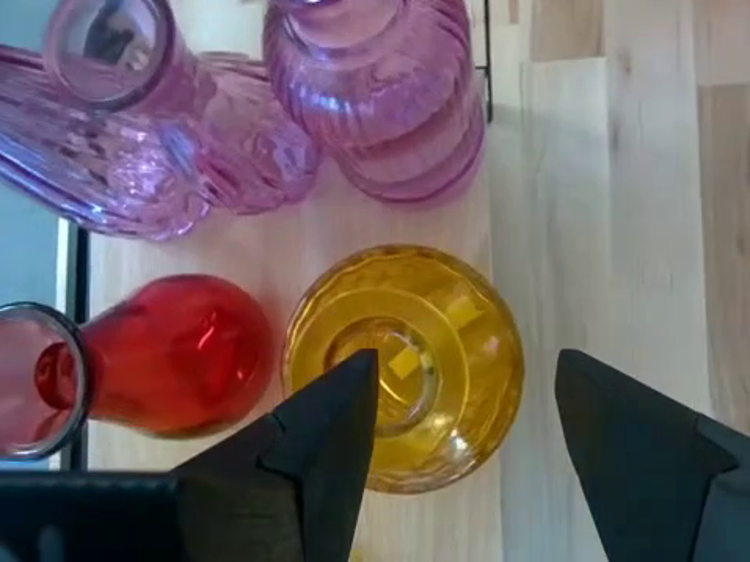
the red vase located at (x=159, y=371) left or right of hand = left
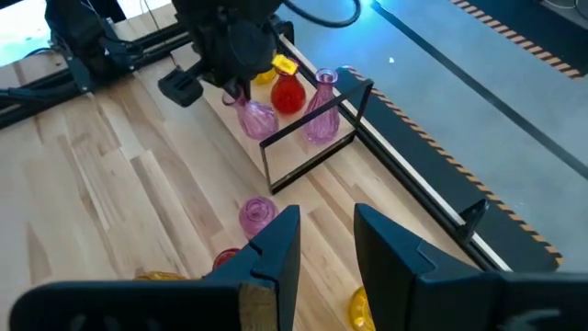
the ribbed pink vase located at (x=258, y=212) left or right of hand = left
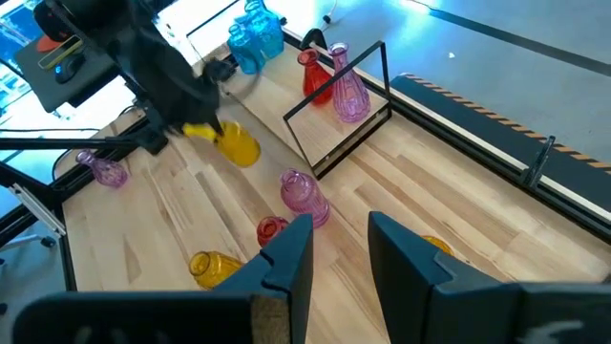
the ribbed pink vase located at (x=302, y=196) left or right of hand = left
